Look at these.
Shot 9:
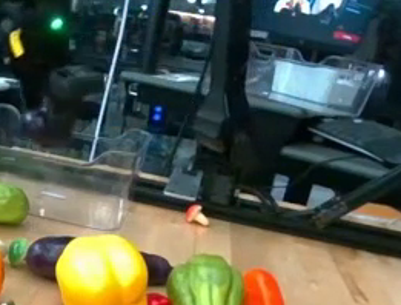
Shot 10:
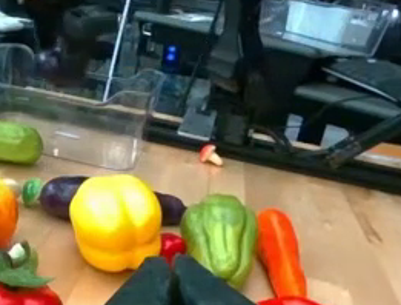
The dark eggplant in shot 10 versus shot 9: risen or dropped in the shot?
Risen.
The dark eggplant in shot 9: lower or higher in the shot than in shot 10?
Lower.
